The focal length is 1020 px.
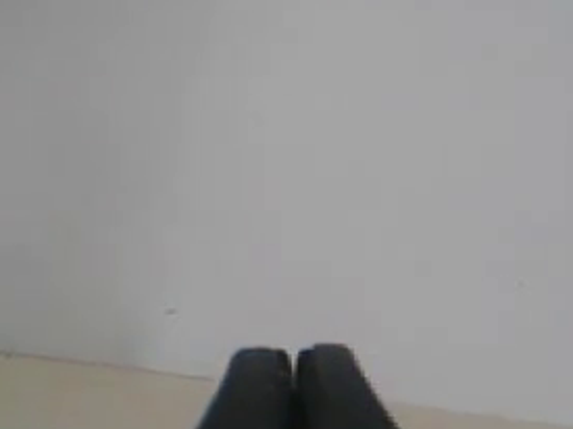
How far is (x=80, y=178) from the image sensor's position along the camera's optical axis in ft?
1.791

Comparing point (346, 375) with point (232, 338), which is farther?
point (232, 338)

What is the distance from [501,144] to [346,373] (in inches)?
17.50

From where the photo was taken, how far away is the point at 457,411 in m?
0.636

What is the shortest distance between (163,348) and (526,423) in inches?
9.07

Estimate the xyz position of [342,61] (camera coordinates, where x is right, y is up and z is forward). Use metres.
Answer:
(0.028, 0.077, 0.509)

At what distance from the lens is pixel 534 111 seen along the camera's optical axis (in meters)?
0.525

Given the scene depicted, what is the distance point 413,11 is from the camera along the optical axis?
1.623 ft

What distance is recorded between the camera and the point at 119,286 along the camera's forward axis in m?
0.585

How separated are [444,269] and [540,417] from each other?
0.127 m

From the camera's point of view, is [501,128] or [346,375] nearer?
[346,375]

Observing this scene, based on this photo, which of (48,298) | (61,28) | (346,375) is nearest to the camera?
(346,375)

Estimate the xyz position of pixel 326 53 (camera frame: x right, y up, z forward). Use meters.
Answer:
(0.020, 0.080, 0.506)

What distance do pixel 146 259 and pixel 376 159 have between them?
141 mm

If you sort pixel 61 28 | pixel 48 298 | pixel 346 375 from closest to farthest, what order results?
pixel 346 375, pixel 61 28, pixel 48 298

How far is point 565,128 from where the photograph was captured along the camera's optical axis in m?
0.530

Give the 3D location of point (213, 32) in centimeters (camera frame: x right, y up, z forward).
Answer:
(-3.6, 9.0, 50.0)

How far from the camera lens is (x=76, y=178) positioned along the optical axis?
0.546m

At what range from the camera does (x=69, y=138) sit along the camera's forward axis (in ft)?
1.746

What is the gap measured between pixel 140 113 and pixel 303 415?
43.7cm

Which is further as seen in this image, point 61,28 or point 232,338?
point 232,338

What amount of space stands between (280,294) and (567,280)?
0.161 meters

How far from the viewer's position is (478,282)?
0.583 m
